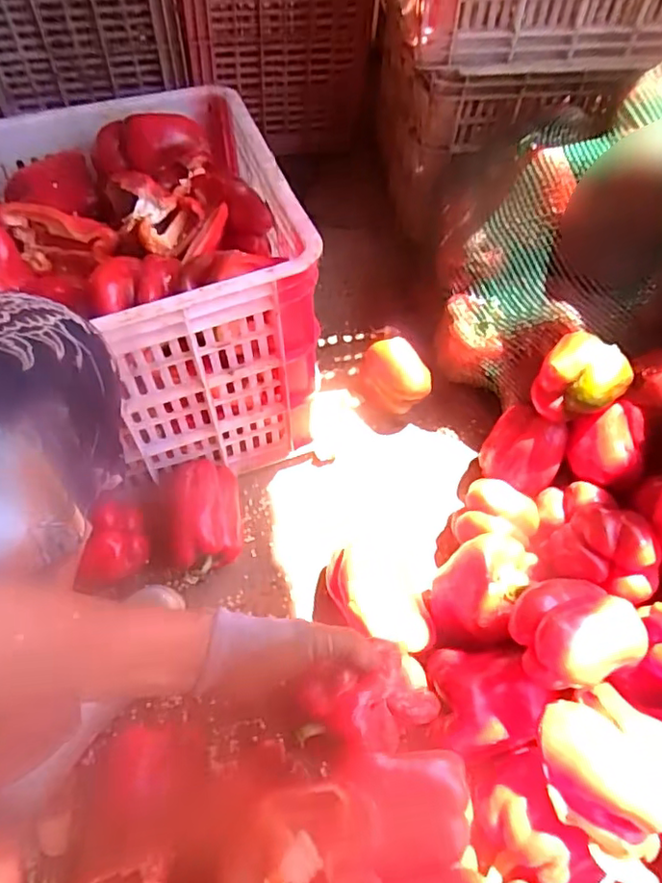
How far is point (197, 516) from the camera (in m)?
0.638
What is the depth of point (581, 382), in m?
0.620
